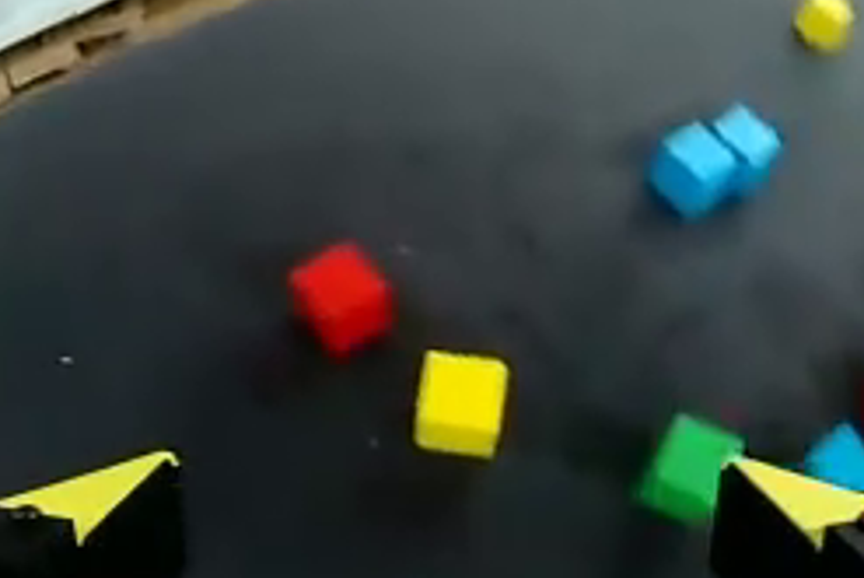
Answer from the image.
[request] Suppose the right side of the image were blacked out. Would the blue cube at (697,166) be hidden?
[reply] Yes
[request] After trading the spots of the red cube at (337,289) and the green cube at (680,488), which way would the red cube at (337,289) have moved in the picture, right or left?
[reply] Right
[request] If sunlight bounced off a mirror at the yellow cube at (463,390) and landed on the blue cube at (697,166), which way in the frame would the reflected light travel, left or right?
[reply] Right
[request] Which side of the green cube at (680,488), right or left, should a spoon go if it must sit between the green cube at (680,488) and the red cube at (337,289) in the picture?
[reply] Left
